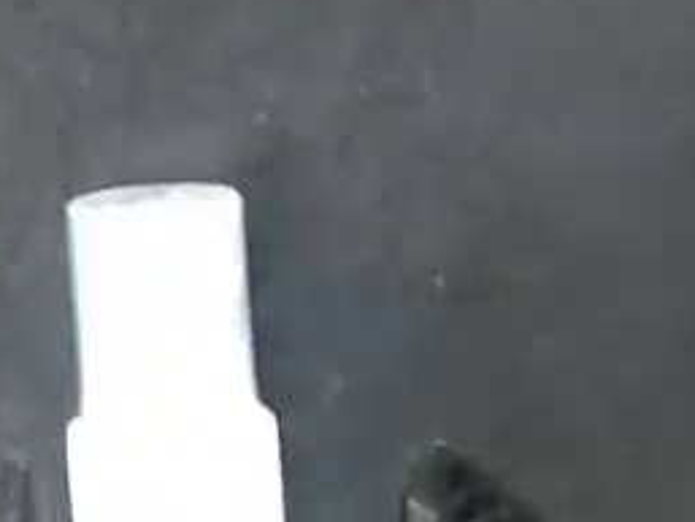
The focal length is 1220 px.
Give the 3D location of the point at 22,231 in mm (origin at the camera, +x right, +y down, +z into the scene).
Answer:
(-36, -3, 132)

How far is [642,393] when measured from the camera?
0.485 feet

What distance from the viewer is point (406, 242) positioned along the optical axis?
13.9cm

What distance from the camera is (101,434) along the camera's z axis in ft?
0.382

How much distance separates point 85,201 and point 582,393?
0.062 m

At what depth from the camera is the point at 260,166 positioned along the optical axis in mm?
135

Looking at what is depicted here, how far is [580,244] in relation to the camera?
5.60 inches

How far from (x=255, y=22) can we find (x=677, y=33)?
45 millimetres

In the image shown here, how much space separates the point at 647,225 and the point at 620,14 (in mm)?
23

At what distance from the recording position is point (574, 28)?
0.136 metres

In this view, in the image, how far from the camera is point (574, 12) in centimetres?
13.6

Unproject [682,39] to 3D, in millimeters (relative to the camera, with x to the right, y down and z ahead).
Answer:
(35, -23, 138)

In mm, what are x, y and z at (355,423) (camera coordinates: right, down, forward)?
(1, 19, 144)

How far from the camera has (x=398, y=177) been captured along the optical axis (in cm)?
13.7

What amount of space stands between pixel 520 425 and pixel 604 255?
0.022m

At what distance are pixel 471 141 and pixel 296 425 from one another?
38 mm

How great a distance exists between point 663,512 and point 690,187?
0.129 feet

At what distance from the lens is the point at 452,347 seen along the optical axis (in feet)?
0.470
